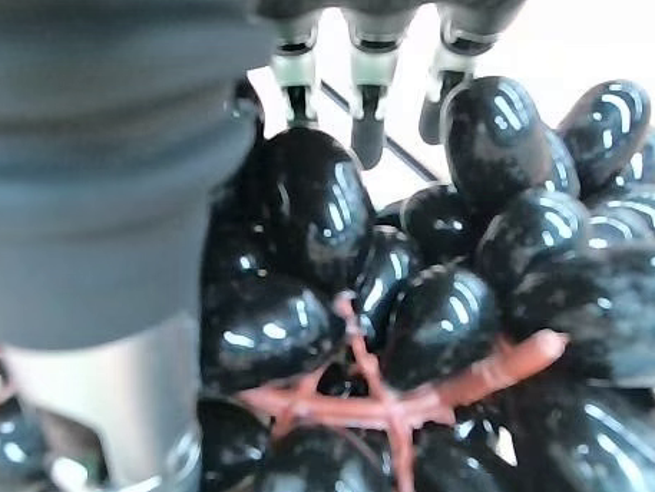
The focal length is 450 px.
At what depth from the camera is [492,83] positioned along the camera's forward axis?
0.105 metres

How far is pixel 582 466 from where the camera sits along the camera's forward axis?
3.01 inches

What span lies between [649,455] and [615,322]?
0.074 feet

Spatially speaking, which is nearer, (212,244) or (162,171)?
(162,171)

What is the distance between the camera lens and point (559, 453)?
7.9 centimetres

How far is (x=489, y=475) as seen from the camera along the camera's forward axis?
8.4cm

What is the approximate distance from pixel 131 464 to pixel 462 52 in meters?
0.121

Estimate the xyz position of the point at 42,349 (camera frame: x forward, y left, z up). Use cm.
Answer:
(6.0, 3.9, -1.4)

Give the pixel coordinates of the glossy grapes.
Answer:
(449, 324)

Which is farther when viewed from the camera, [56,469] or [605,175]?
[605,175]

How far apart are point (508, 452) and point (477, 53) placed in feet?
0.325

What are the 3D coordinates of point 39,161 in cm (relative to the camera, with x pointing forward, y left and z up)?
(4.9, 3.2, 0.9)

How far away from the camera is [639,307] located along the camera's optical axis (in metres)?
0.075

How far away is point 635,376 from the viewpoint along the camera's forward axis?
0.258ft

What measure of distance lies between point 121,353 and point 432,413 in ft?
0.198

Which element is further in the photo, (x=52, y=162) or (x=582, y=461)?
(x=582, y=461)

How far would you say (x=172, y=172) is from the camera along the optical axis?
0.056 metres

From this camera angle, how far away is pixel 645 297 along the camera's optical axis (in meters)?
0.075
